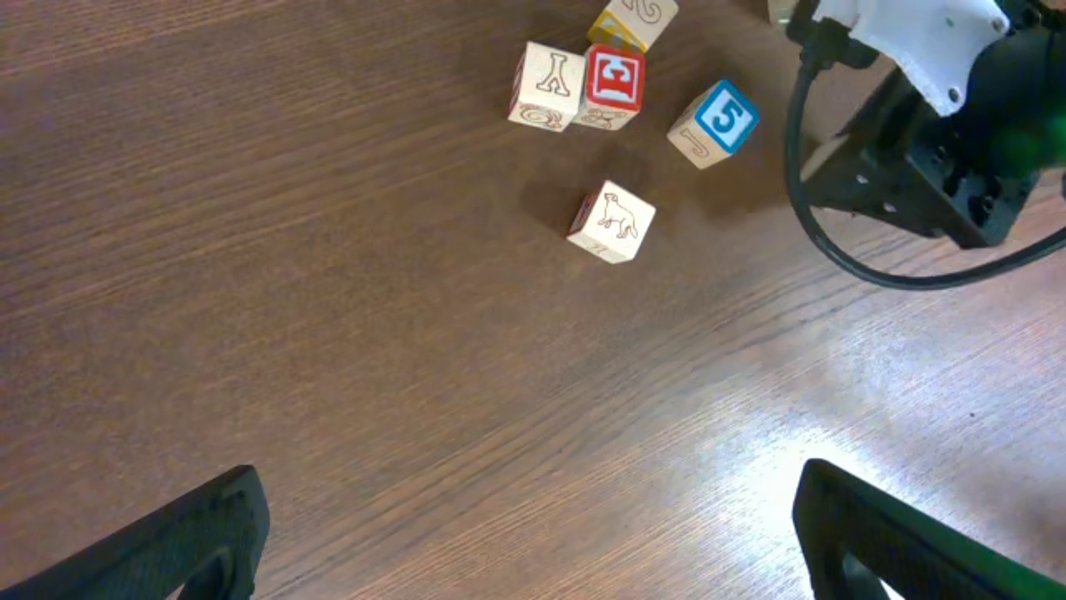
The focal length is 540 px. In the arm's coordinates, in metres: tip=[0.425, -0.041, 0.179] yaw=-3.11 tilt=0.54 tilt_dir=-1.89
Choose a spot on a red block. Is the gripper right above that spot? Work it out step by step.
Red block: pixel (615, 89)
Where the gripper would land: (458, 383)
Gap right in the picture ≈ 0.074 m
Gap up in the picture ≈ 0.148 m
Picture right, in the arm's axes = (cos(yaw), sin(yaw)) = (cos(-3.11), sin(-3.11)) = (-1.000, -0.032)
Picture up, in the arm's axes = (-sin(yaw), cos(yaw)) = (0.032, -1.000)
Move = gap right · picture right + gap up · picture up = 0.074 · (-1.000, -0.032) + 0.148 · (0.032, -1.000) = (-0.069, -0.150) m
Target = tip + move = (0.425, -0.041) + (-0.069, -0.150) = (0.356, -0.191) m
Length of the move = √((-0.069)² + (-0.150)²) = 0.165 m
Lined up (within 0.02 m)? 0.165 ≥ 0.02, so no
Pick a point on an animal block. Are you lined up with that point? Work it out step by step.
Animal block: pixel (612, 220)
Where the gripper would land: (458, 383)
Gap right in the picture ≈ 0.073 m
Gap up in the picture ≈ 0.082 m
Picture right, in the arm's axes = (cos(yaw), sin(yaw)) = (cos(-3.11), sin(-3.11)) = (-1.000, -0.032)
Picture up, in the arm's axes = (-sin(yaw), cos(yaw)) = (0.032, -1.000)
Move = gap right · picture right + gap up · picture up = 0.073 · (-1.000, -0.032) + 0.082 · (0.032, -1.000) = (-0.070, -0.084) m
Target = tip + move = (0.425, -0.041) + (-0.070, -0.084) = (0.355, -0.125) m
Length of the move = √((-0.070)² + (-0.084)²) = 0.109 m
Lined up (within 0.02 m)? 0.109 ≥ 0.02, so no
